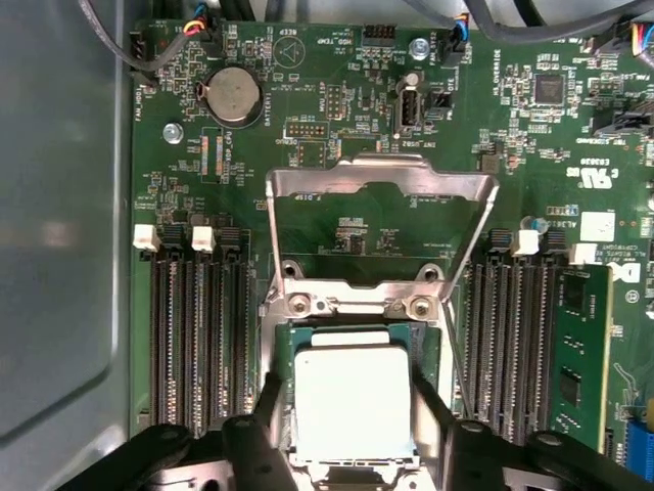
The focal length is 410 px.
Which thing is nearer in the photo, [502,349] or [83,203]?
[83,203]

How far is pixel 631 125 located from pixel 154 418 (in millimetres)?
216

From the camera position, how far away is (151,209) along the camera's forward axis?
16.0cm

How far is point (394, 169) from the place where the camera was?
0.108 meters

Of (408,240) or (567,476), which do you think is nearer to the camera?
(567,476)

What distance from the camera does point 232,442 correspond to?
0.305 ft

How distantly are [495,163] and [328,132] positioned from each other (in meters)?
0.067

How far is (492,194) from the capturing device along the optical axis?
4.17 inches

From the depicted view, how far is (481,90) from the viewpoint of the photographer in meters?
0.158

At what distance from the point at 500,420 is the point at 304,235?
0.354 ft

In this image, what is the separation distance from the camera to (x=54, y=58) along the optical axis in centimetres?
11.6

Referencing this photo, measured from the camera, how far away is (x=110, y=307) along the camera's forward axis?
15.1 cm

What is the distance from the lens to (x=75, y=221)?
0.421 ft

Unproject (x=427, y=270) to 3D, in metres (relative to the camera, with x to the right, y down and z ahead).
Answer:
(0.041, 0.007, 0.161)

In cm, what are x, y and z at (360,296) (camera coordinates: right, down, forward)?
(1.4, 1.7, 15.7)

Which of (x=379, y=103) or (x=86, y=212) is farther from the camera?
(x=379, y=103)

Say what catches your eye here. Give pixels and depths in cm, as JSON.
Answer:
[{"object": "cpu", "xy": [353, 394], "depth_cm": 15.5}, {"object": "green motherboard", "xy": [337, 123], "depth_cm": 15.8}]

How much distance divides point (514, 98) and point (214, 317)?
0.480ft
